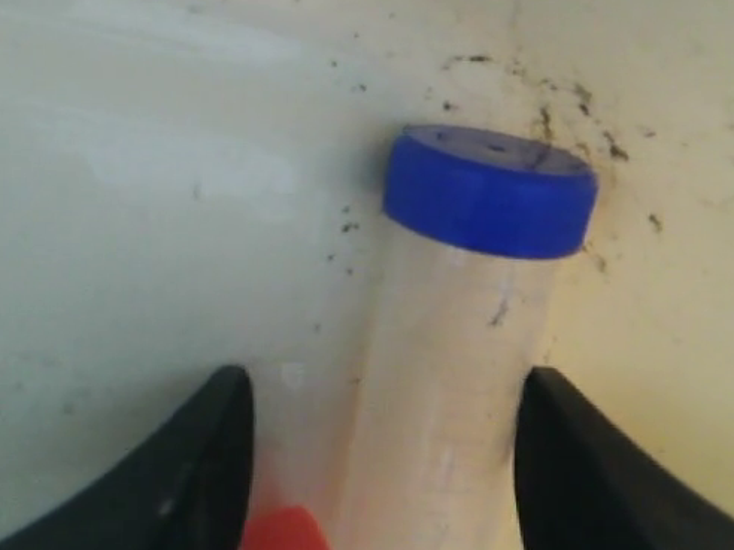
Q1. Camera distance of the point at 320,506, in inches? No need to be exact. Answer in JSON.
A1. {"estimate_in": 6}

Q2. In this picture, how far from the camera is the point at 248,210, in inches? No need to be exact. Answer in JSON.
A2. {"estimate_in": 4}

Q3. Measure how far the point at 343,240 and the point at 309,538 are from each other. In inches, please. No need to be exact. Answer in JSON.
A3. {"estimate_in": 2}

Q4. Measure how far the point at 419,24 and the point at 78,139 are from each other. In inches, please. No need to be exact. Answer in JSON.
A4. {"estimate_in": 2}

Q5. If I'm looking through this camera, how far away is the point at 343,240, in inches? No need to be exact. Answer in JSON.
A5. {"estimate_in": 5}

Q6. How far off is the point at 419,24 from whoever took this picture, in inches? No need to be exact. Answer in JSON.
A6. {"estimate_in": 4}

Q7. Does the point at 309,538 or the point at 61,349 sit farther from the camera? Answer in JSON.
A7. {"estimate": "point at 309,538"}

